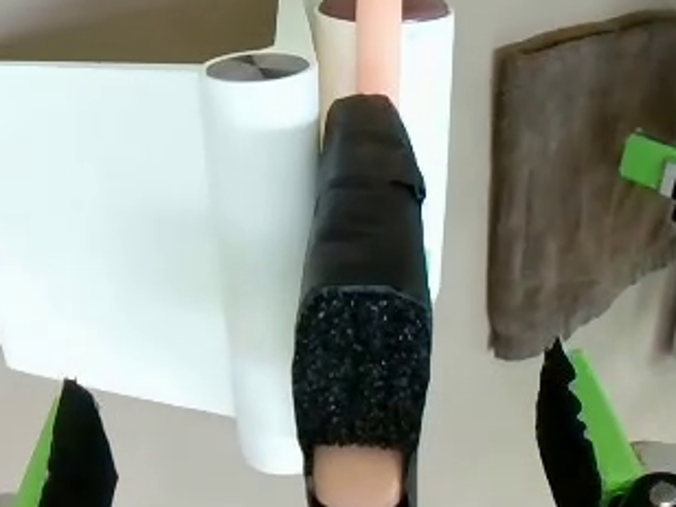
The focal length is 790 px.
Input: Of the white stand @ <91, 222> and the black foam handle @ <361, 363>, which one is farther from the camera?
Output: The white stand
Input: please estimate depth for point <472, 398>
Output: Approximately 42.1 cm
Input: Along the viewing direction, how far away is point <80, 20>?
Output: Approximately 21.8 cm
